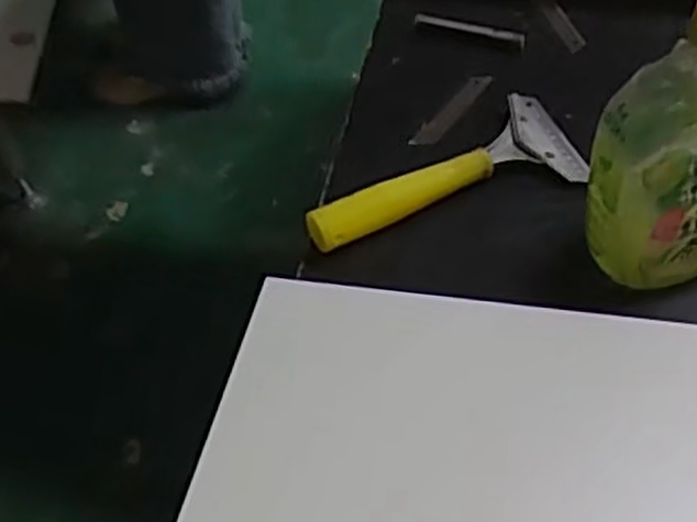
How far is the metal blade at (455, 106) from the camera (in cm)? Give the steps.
Endpoints: (417, 145), (488, 75)
Actual span ~ 7.9 cm
Span in pixels = sqrt((488 - 417)**2 + (145 - 75)**2) = 100 px
Focal length ~ 850 px
Depth = focal length * actual span / span in pixels = 850 * 7.9 / 100 = 67.2 cm
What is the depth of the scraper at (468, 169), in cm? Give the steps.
Endpoints: (305, 221), (575, 147)
Actual span ~ 20.2 cm
Span in pixels = sqrt((575 - 305)**2 + (221 - 147)**2) = 280 px
Depth = focal length * actual span / span in pixels = 850 * 20.2 / 280 = 61.3 cm
